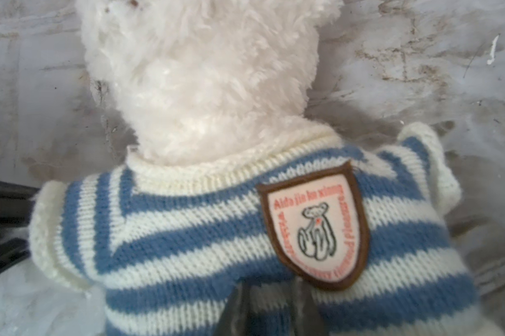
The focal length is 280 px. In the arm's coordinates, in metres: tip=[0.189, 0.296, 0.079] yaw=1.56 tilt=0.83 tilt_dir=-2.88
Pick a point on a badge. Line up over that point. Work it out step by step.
Badge: pixel (314, 229)
Where the gripper would land: (268, 293)
Gap right in the image ≈ 0.017 m
Gap up in the image ≈ 0.019 m
Image right, in the arm's axes = (cos(yaw), sin(yaw)) = (cos(1.56), sin(1.56)) = (0.011, 1.000)
Image up, in the arm's axes = (-sin(yaw), cos(yaw)) = (-1.000, 0.011)
Move = gap right × image right + gap up × image up = 0.017 × (0.011, 1.000) + 0.019 × (-1.000, 0.011) = (-0.019, 0.017) m
Goal = tip + move = (0.189, 0.296) + (-0.019, 0.017) = (0.170, 0.313) m
Length of the move = √((-0.019)² + 0.017²) = 0.025 m
Lined up before moving (within 0.02 m)? 0.025 ≥ 0.02, so no
